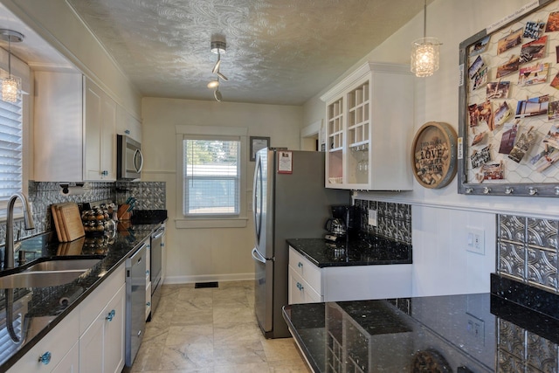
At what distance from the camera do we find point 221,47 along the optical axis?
2.59 metres

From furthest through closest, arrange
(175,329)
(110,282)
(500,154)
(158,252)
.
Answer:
(158,252)
(175,329)
(110,282)
(500,154)

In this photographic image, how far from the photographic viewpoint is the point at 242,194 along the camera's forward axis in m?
4.58

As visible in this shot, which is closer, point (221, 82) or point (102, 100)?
point (102, 100)

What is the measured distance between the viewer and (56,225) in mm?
2354

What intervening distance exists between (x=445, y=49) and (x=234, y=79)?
88.4 inches

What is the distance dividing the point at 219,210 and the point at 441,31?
3.43m

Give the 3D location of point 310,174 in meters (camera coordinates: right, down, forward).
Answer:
(0.28, -0.11, 2.96)

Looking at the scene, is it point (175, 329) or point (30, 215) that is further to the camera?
point (175, 329)

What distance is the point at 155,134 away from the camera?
4.37 meters

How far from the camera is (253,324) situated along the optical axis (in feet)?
10.4

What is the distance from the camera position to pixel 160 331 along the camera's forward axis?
2.98m

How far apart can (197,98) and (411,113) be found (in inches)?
120

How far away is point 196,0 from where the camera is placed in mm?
1978

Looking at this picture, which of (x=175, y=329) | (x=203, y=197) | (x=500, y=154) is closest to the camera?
(x=500, y=154)

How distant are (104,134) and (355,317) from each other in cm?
245

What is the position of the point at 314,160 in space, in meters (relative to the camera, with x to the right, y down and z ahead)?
(0.32, -0.24, 2.97)

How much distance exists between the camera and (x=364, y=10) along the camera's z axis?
209 cm

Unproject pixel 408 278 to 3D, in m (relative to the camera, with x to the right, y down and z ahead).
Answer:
(0.86, 0.61, 2.15)

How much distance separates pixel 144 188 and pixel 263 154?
2.14 m

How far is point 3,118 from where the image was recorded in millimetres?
1875

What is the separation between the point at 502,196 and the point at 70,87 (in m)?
2.60
